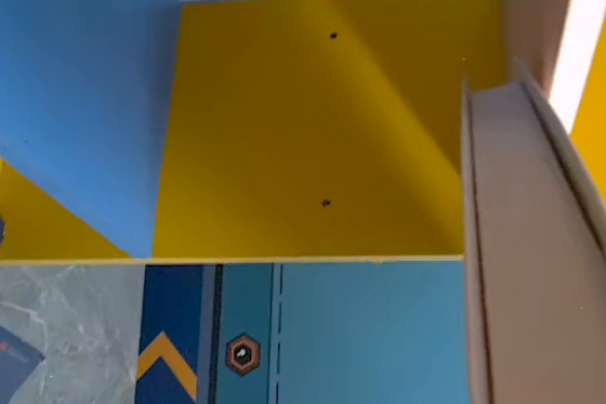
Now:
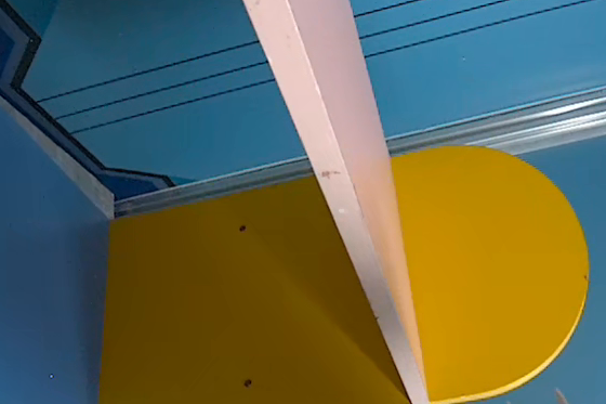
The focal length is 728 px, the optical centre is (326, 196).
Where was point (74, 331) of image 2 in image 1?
[140, 118]
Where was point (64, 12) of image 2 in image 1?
out of view
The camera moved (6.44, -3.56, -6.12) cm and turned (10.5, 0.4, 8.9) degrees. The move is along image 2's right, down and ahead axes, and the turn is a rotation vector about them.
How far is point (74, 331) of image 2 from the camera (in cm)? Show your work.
Match in image 1: (140, 118)
Lens distortion: small, but non-square pixels can throw off triangulation
Depth by eye ~ 56.9 cm
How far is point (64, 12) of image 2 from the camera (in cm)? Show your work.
Match in image 1: out of view, so can't triangulate
Depth by eye ~ 71.7 cm
